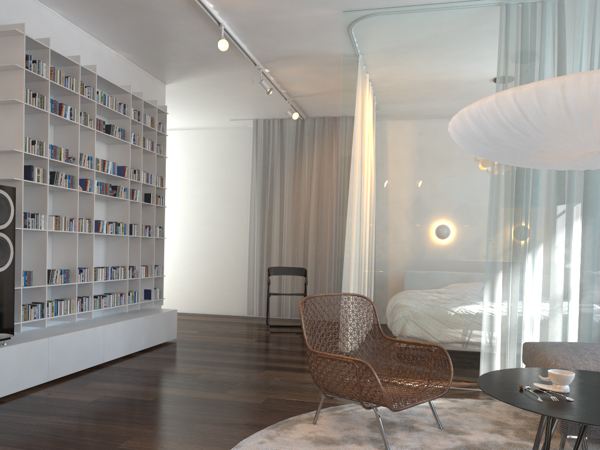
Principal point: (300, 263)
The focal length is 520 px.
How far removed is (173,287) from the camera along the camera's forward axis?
7.88 metres

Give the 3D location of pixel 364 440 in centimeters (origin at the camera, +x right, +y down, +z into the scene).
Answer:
(33, 90, 264)

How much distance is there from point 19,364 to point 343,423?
2105 mm

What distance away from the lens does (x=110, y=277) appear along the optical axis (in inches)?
178

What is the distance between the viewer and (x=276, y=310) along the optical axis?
23.4ft

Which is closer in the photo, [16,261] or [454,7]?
[16,261]

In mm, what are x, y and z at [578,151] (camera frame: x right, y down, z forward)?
(1251, -505, 2326)

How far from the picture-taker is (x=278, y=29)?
425cm

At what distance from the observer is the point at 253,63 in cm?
497

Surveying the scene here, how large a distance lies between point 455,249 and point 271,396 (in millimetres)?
1670

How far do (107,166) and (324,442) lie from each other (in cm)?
308

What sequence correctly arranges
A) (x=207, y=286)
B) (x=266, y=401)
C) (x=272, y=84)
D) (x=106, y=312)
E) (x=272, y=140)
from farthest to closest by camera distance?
1. (x=207, y=286)
2. (x=272, y=140)
3. (x=272, y=84)
4. (x=106, y=312)
5. (x=266, y=401)

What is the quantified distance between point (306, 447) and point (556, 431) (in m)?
1.43

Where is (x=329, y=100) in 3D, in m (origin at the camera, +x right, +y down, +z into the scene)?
(0.35, -1.96, 6.21)

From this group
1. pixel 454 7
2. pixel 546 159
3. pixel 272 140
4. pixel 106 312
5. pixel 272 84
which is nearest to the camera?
pixel 546 159

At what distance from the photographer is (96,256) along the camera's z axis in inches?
184

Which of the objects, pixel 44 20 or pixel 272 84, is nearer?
pixel 44 20

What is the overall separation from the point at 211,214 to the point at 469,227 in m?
4.75

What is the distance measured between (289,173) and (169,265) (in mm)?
2376

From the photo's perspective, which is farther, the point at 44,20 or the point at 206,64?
the point at 206,64

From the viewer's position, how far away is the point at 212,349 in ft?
16.4

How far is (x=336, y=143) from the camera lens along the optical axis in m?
6.91

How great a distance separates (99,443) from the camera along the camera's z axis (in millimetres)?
2545
